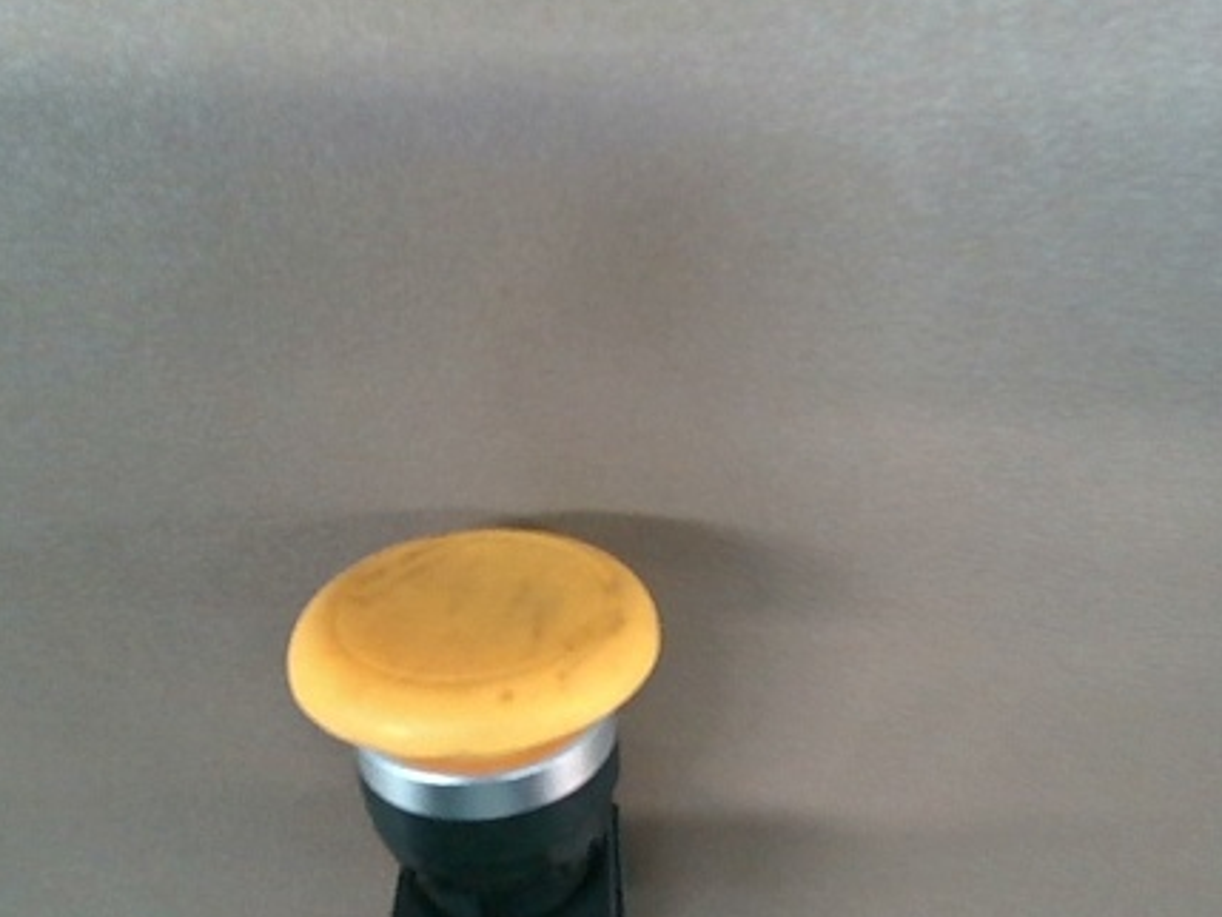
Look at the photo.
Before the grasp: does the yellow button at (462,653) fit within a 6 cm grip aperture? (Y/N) Y.
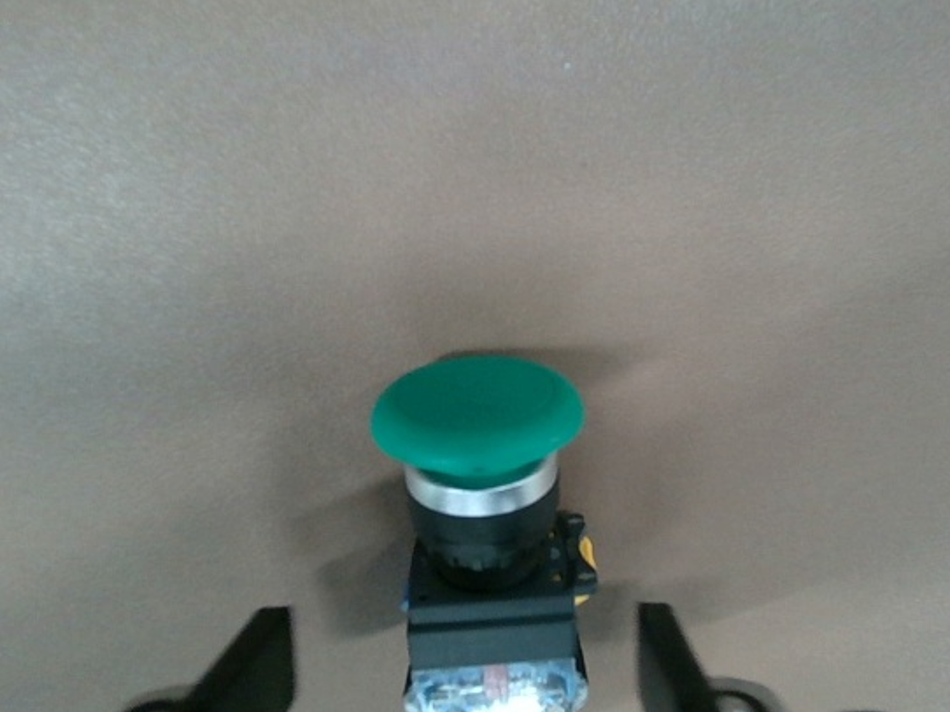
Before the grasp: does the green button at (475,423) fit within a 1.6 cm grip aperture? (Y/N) N.
